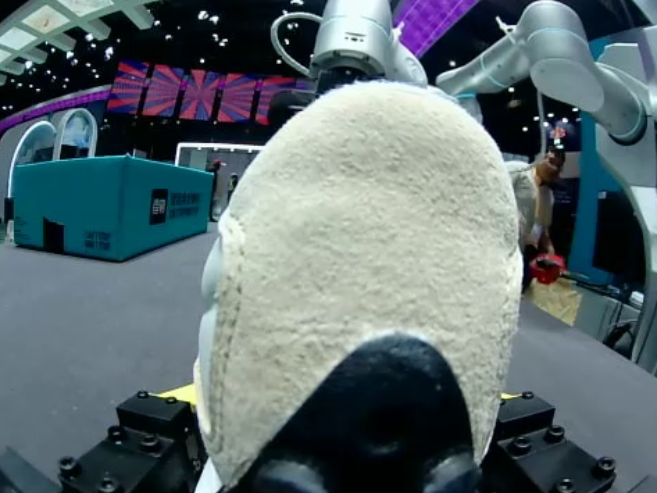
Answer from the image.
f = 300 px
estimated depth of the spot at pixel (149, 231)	39.3 centimetres.
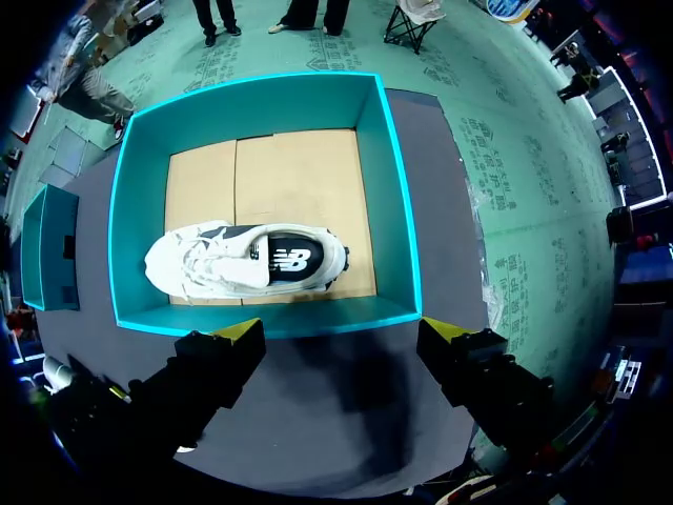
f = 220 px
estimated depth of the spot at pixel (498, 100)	148.6 centimetres.
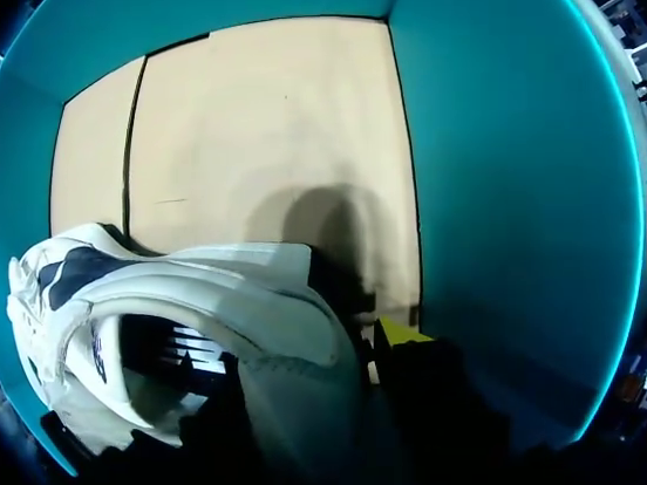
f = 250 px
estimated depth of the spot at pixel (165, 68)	13.4 centimetres.
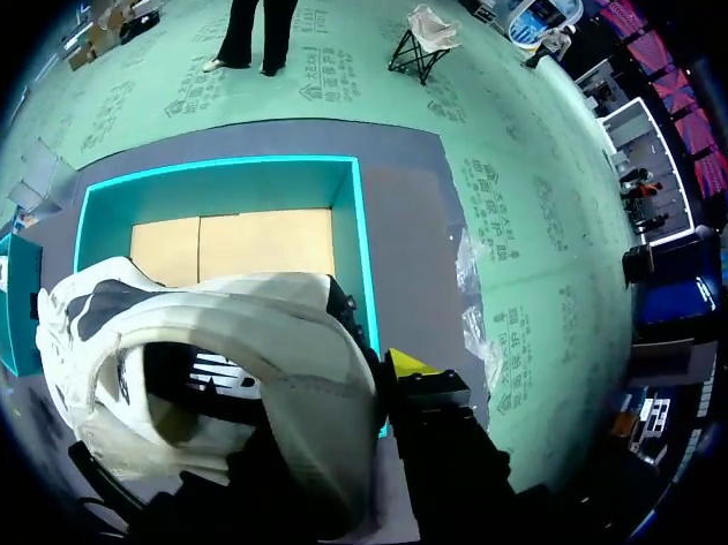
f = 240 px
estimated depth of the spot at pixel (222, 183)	24.0 centimetres.
